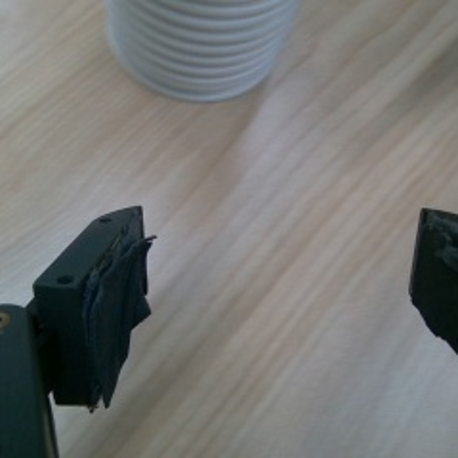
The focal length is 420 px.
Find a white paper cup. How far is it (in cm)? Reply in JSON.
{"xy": [195, 46], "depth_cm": 13.6}
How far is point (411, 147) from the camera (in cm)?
17.2
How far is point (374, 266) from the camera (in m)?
0.15
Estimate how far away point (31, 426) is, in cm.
4.7
